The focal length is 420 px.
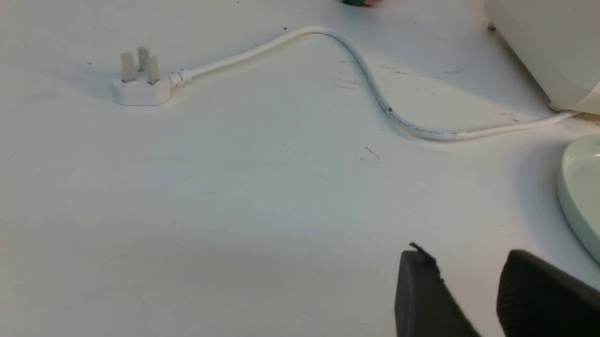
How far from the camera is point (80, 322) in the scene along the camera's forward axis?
0.20 meters

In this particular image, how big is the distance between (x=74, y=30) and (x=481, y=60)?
1.332 feet

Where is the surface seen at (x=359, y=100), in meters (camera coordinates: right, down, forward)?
(0.050, -0.064, 0.369)

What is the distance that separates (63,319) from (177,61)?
0.23 m

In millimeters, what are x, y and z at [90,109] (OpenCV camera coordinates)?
(-147, -45, 296)

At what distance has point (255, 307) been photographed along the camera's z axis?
0.719ft

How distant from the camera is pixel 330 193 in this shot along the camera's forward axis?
11.25 inches

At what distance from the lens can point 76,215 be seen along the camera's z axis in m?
0.24

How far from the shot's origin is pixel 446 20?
1.728 feet

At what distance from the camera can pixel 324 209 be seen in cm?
27.5

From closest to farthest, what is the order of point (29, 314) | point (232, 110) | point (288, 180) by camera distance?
point (29, 314) → point (288, 180) → point (232, 110)

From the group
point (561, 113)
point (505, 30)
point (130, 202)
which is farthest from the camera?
point (505, 30)

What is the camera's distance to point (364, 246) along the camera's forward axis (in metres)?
0.26

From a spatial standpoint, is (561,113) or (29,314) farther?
(561,113)

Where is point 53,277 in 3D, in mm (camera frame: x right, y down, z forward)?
(-122, 51, 209)

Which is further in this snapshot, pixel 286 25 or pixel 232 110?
pixel 286 25

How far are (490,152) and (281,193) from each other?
0.621 feet

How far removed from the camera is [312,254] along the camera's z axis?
24.9 centimetres

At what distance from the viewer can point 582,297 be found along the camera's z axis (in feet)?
0.30

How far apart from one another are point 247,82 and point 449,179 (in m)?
0.18

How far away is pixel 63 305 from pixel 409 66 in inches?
14.28

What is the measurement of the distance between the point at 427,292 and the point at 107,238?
190 mm

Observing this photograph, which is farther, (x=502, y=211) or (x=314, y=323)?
(x=502, y=211)
